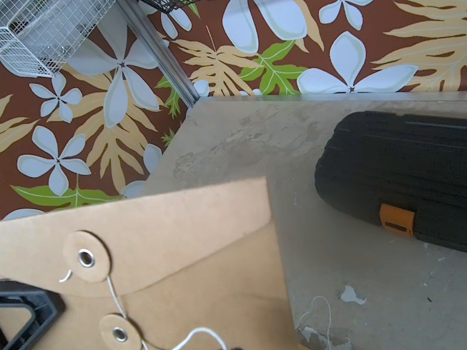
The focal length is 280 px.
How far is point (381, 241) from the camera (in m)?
0.39
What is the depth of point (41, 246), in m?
0.13
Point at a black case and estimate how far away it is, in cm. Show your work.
Location: (444, 182)
Edge pixels: (427, 242), (455, 118)
Apparent size = sqrt((455 - 427)**2 + (242 - 118)**2) = 127 px
Real size ~ 15.0 cm
Distance from the camera = focal length * real size / apparent size = 280 * 15.0 / 127 = 33.1 cm
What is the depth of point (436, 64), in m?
0.45
